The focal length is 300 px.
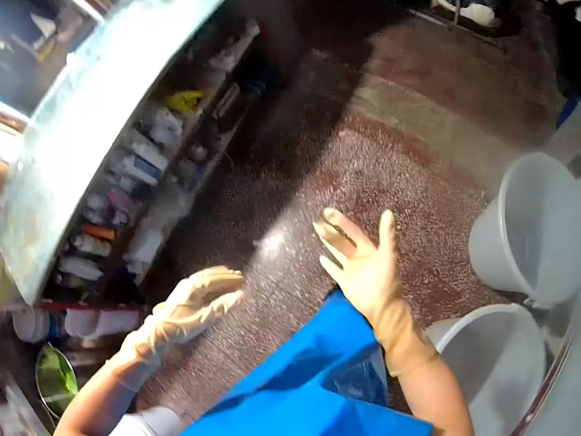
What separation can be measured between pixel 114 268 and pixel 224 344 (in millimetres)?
647

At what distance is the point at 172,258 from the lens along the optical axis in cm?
139.7

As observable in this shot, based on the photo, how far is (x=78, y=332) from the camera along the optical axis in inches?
46.60

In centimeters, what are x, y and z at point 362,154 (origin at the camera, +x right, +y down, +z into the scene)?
(37.8, -32.3, 149.5)

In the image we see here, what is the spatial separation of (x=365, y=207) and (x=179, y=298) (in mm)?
1168

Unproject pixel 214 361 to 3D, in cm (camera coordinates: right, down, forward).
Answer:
(-35.4, 71.8, 135.6)

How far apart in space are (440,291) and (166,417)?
1438mm

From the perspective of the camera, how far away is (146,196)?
114.5cm

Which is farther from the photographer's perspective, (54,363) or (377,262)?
(54,363)

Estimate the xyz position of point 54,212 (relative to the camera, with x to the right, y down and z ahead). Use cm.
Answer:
(-78.8, -3.2, 79.3)

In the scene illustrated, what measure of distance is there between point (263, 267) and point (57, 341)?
4.890ft

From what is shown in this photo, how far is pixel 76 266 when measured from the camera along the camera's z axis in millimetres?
984

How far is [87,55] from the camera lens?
1002 mm

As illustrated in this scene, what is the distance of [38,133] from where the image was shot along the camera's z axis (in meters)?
0.977

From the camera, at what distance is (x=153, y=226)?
4.067 feet

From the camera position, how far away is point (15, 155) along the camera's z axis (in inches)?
39.27

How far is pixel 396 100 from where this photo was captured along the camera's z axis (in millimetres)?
1572

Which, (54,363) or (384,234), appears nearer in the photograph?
(384,234)

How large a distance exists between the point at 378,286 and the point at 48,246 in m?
0.999

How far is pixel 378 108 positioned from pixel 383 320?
56.76 inches
